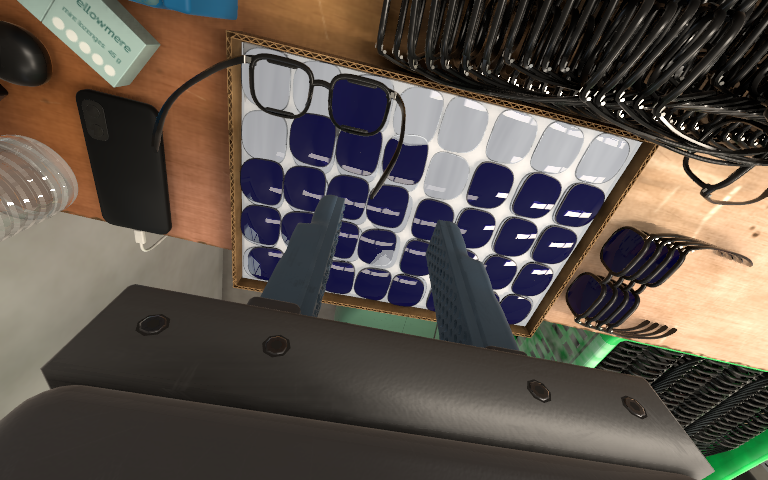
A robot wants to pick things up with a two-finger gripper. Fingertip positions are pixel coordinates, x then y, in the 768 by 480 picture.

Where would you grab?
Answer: [[359, 147], [410, 182]]

